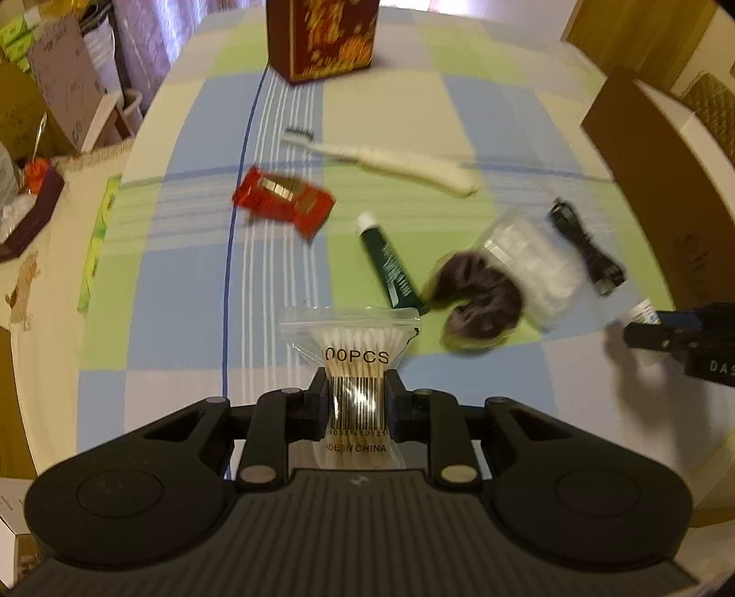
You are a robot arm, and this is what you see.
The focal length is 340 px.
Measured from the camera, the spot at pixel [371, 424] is 13.7 cm away.
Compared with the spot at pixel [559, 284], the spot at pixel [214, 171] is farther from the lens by 5.3 cm.
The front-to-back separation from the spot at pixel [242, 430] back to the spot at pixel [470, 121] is 23.7 cm.
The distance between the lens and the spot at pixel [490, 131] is 32.6 cm.
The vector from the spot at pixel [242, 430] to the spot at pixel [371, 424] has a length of 6.2 cm.
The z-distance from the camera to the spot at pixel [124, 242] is 23.9 cm.
